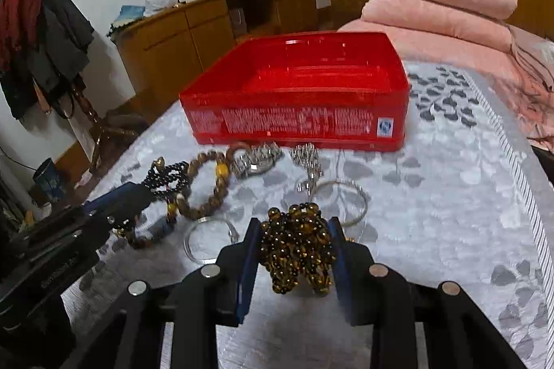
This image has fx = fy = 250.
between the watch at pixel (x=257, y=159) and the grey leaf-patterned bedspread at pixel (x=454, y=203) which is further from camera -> the watch
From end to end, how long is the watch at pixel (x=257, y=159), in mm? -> 52 millimetres
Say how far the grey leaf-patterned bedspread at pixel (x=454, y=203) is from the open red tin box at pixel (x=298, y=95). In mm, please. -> 168 millimetres
